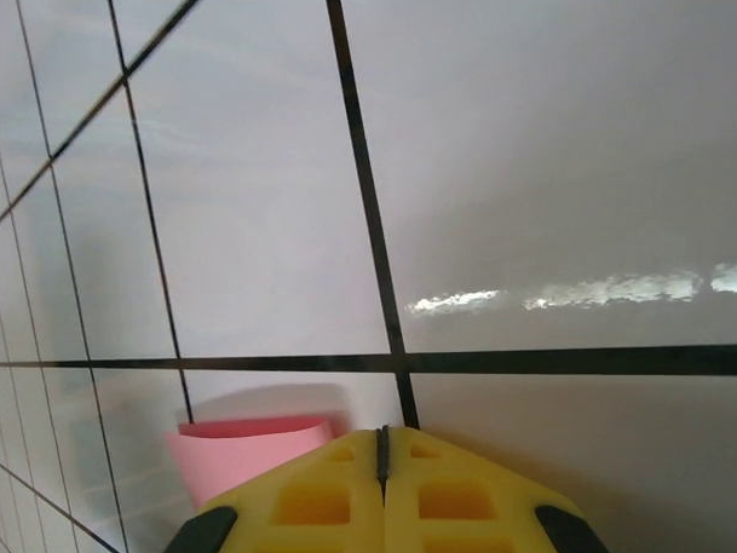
**How far is the spot at pixel x=213, y=252 to the spot at pixel x=280, y=421 (inches)? Answer in a sentence.**
A straight line from the spot at pixel x=213, y=252 to the spot at pixel x=280, y=421 would be 2.0 inches long.

**The spot at pixel x=99, y=356: more than 5 inches from the lens or not? True or false?**
True

**depth of the spot at pixel x=213, y=252 relative to the spot at pixel x=419, y=163, how much more
Give it in inches. Answer in a sentence.**
The depth of the spot at pixel x=213, y=252 minus the depth of the spot at pixel x=419, y=163 comes out to 2.1 inches.

**The spot at pixel x=280, y=421 or the spot at pixel x=666, y=121, which one's closer? Answer in a sentence.**
Of the spot at pixel x=280, y=421 and the spot at pixel x=666, y=121, the one nearer the lens is the spot at pixel x=666, y=121.

